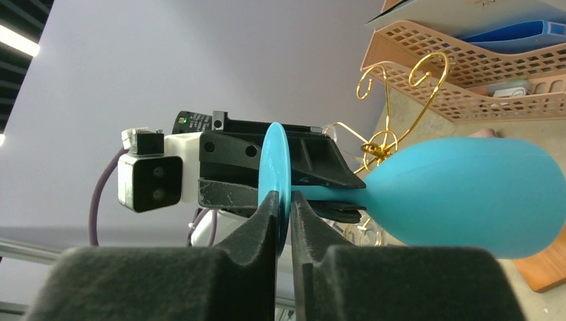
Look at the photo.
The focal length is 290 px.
The straight-line distance between the surface at (212, 78) and the surface at (154, 106) is 17.1 cm.
The straight-line distance between the surface at (41, 273) and the surface at (550, 180) is 99.1 cm.
The straight-line distance between the surface at (470, 29) and the surface at (114, 98) is 79.3 cm.
Comparing the surface at (114, 98) with the surface at (386, 249), the nearer to the camera is the surface at (386, 249).
The surface at (154, 106) is at a depth of 76.3 cm.
Weighing the surface at (41, 273) against the surface at (470, 29) for camera distance, the nearer is the surface at (470, 29).
Along the camera's viewing axis, the surface at (212, 78) is 79.4 cm out.
